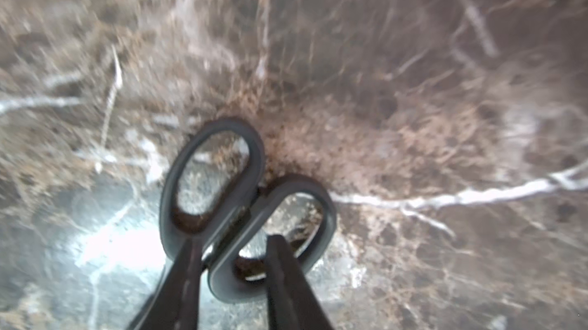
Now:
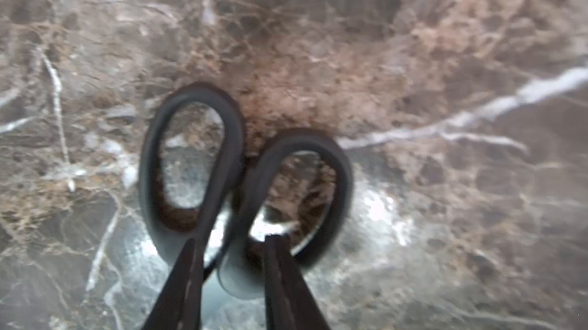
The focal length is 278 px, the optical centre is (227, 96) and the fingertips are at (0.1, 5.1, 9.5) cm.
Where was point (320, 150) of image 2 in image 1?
[317, 196]
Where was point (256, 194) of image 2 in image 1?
[259, 218]
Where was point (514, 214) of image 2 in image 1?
[437, 282]
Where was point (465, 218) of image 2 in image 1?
[403, 277]
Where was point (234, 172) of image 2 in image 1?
[248, 196]
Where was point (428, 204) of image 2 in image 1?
[380, 259]
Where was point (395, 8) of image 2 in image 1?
[392, 111]
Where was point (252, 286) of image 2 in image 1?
[234, 292]
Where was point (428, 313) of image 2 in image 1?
out of view
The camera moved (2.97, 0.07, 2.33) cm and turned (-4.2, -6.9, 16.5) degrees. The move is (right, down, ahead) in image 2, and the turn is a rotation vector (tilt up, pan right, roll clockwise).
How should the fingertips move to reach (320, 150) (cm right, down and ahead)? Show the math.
Match in image 1: (317, 196)
Lens distortion: small
With the camera's turn undone = (317, 196) rotated by (4.2, 6.9, -16.5) degrees = (376, 143)
Shift in x = 376 - 320 = 56 px
Pixels from centre = 376 - 227 = 149 px
Depth = (focal length * move right - pixels from centre * move ahead) / shift = (278 * 2.97 - 149 * 2.33) / 56 = (825.66 - 347.17) / 56 = 478.49 / 56 = 8.5 cm
Right of the camera ~ 2.9 cm
Down from the camera ~ 1.5 cm
Offset = (right, down, depth) - fingertips = (2.9, 1.5, 8.5) - (0.1, 5.1, 9.5) = (2.8, -3.6, -1.0) cm
Between the fingers? no
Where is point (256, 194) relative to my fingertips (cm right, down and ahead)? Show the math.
Match in image 1: (259, 218)
Lens distortion: small
With the camera's turn undone = (259, 218) rotated by (4.2, 6.9, -16.5) degrees = (323, 179)
Shift in x = 323 - 256 = 67 px
Pixels from centre = 323 - 227 = 96 px
Depth = (focal length * move right - pixels from centre * move ahead) / shift = (278 * 2.97 - 96 * 2.33) / 67 = (825.66 - 223.68) / 67 = 601.98 / 67 = 9.0 cm
Right of the camera ~ 0.9 cm
Down from the camera ~ 3.0 cm
Offset = (right, down, depth) - fingertips = (0.9, 3.0, 9.0) - (0.1, 5.1, 9.5) = (0.8, -2.1, -0.5) cm
Between the fingers? no
